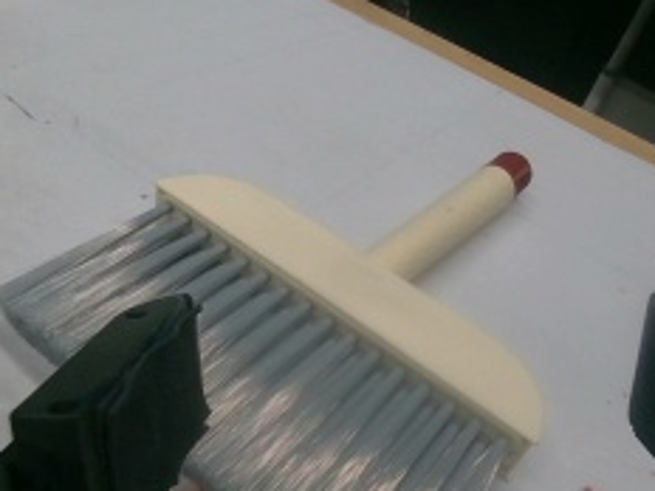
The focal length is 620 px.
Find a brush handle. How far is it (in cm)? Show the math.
Location: (464, 210)
Edges: (441, 199), (468, 235)
Apparent size = √((468 - 441)² + (235 - 199)²) = 45 px
True size ≈ 2.0 cm
Distance = focal length × true size / apparent size = 620 × 2.0 / 45 = 27.6 cm
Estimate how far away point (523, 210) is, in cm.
32.7
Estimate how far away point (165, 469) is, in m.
0.086
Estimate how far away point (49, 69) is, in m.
0.303
